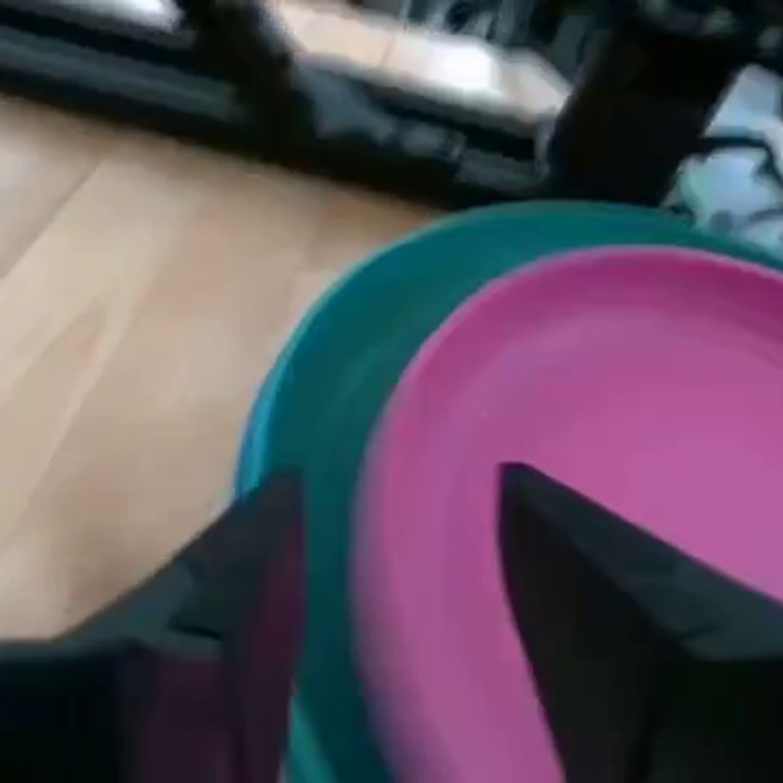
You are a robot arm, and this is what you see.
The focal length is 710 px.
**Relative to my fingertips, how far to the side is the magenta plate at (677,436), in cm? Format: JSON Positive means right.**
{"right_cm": 8.8}

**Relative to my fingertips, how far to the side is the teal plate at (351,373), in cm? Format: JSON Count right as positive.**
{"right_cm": -0.5}

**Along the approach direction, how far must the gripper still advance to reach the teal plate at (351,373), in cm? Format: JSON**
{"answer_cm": 7.5}

